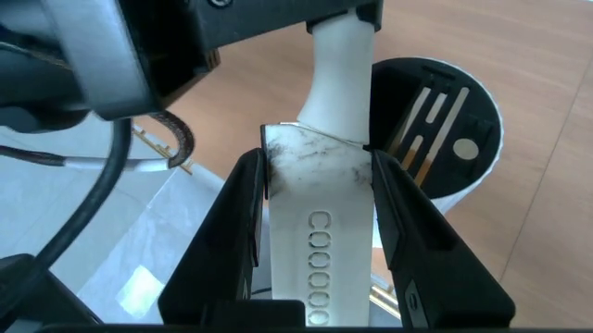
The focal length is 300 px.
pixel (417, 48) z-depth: 576 mm.
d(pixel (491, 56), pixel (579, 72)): 132 mm.
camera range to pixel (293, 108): 557 mm.
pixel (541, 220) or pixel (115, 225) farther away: Pixel (115, 225).
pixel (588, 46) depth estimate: 515 mm.
